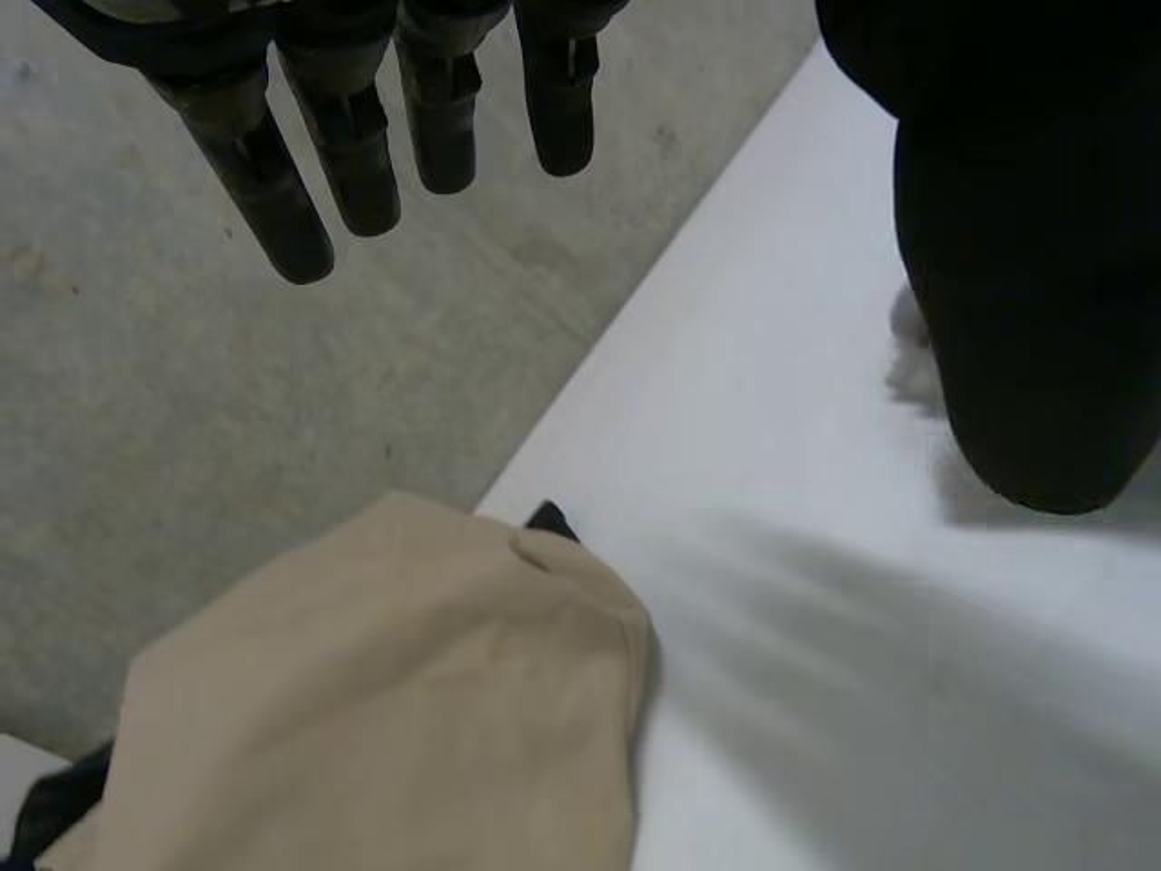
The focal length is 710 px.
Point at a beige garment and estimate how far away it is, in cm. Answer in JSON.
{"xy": [412, 694], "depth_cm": 27.9}
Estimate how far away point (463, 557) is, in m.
0.30
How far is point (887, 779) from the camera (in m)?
0.21
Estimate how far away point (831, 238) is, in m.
0.45
